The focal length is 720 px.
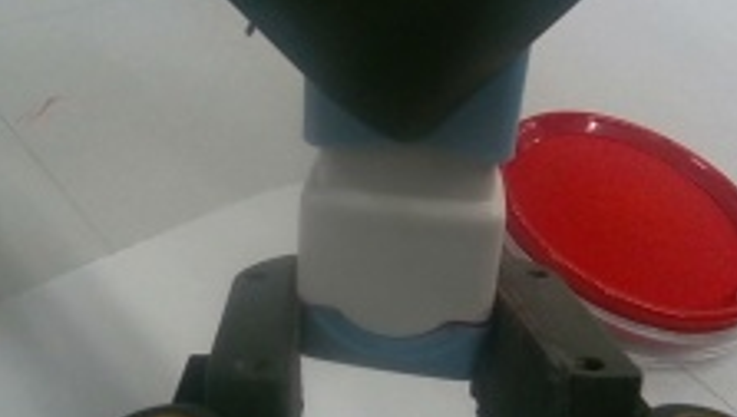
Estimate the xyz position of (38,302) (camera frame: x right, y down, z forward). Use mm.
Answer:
(-66, 19, 139)

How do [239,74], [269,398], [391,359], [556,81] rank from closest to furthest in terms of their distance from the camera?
[269,398], [391,359], [239,74], [556,81]

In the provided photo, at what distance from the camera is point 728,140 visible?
252 millimetres

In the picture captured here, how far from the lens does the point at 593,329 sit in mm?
80

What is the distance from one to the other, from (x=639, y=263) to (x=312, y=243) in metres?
0.120

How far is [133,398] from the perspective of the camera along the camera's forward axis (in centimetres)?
12.9

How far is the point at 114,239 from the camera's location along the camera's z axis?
156mm

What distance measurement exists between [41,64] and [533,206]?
13.5cm

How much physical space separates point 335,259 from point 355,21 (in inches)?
0.99

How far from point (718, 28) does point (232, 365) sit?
0.308m

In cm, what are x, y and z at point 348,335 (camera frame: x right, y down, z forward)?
(-0.2, 1.5, 8.4)

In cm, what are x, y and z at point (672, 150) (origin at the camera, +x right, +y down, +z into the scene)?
(8.5, -1.6, 20.8)

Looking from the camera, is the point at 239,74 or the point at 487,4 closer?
the point at 487,4

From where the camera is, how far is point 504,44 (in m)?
0.071

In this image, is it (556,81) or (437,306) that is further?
(556,81)

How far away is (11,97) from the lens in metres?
0.181

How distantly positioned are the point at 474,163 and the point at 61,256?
0.106m

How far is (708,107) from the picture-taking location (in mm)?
265

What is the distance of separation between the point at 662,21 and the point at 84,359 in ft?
0.875

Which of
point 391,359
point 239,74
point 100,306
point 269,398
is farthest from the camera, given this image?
point 239,74

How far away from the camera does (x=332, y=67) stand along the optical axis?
64 millimetres

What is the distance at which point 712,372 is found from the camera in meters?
0.172

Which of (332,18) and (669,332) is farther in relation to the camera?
(669,332)
